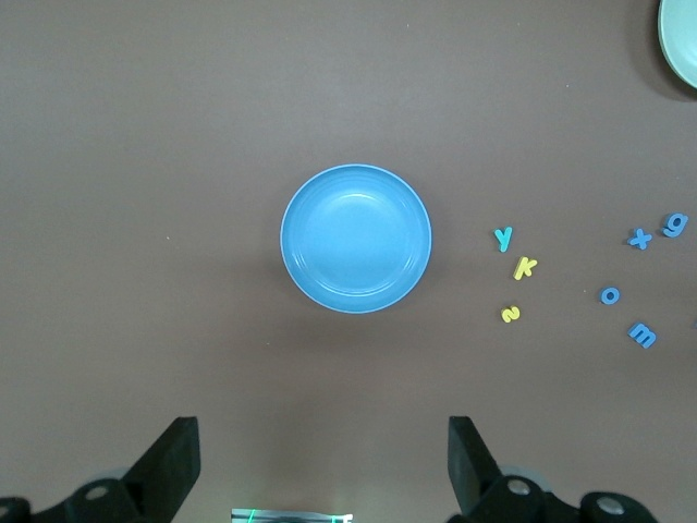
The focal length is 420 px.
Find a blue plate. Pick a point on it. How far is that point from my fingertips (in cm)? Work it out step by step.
Where the fingertips would meet: at (325, 425), depth ≈ 16.4 cm
Blue plate: at (356, 226), depth ≈ 56.5 cm
Forward = object depth - fingertip depth = 56.5 - 16.4 = 40.1 cm
Right of the fingertips ≈ 1.7 cm
Down from the fingertips ≈ -11.6 cm
Distance = √(forward² + right² + down²) = √(40.1² + 1.7² + (-11.6)²) = 41.8 cm
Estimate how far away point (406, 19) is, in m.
0.52
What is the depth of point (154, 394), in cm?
63.0
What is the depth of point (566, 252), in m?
0.58
